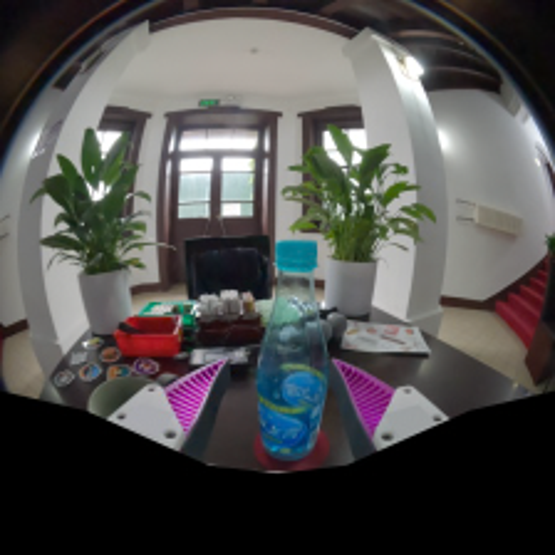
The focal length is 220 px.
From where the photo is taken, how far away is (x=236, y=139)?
3.109 meters

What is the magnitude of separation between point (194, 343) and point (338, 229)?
465mm

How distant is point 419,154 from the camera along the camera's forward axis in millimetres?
940

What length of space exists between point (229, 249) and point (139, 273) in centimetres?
268.1

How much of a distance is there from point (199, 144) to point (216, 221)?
1.419 meters

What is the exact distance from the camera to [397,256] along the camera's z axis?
1167 mm

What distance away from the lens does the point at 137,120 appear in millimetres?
2196

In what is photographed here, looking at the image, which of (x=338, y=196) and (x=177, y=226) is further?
(x=177, y=226)

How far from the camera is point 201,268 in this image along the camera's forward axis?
3.259 ft

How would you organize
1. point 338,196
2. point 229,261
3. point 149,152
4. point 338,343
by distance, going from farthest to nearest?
1. point 149,152
2. point 229,261
3. point 338,196
4. point 338,343

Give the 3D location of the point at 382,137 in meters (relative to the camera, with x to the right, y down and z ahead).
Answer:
(0.718, -0.959, 1.131)

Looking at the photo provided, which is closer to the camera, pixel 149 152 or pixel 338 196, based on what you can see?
pixel 338 196

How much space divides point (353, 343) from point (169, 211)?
11.508 ft

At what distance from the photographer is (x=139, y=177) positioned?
261.5 cm

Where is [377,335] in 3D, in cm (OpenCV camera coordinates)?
(23.1, 13.9, 45.5)

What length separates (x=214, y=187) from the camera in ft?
10.637

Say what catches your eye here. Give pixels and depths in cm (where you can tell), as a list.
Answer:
- dark tabletop (422,372): 29.9 cm
- shallow red plastic tray (149,328): 42.2 cm
- blue label (301,390): 12.3 cm
- red carpeted staircase (521,303)

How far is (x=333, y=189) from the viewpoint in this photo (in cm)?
53.5
